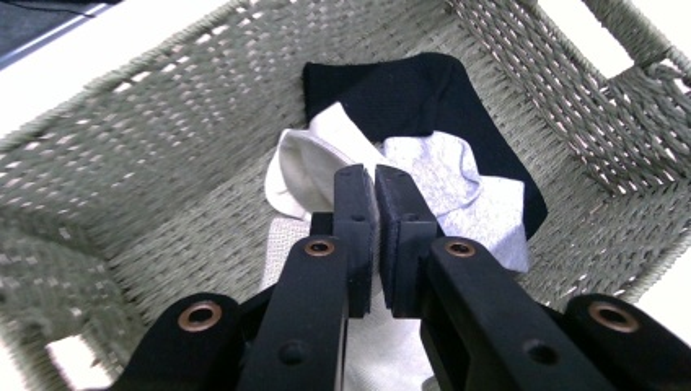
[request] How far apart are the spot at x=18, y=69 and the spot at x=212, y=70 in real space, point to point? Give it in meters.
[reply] about 0.209m
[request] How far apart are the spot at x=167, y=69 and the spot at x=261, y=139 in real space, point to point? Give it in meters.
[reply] about 0.104m
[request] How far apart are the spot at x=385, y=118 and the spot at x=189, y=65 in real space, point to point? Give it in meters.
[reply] about 0.156m
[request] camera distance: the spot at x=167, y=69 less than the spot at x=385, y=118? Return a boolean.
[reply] true
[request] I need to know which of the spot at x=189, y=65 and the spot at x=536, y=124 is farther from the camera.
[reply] the spot at x=536, y=124
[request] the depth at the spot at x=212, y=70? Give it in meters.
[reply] about 0.230m
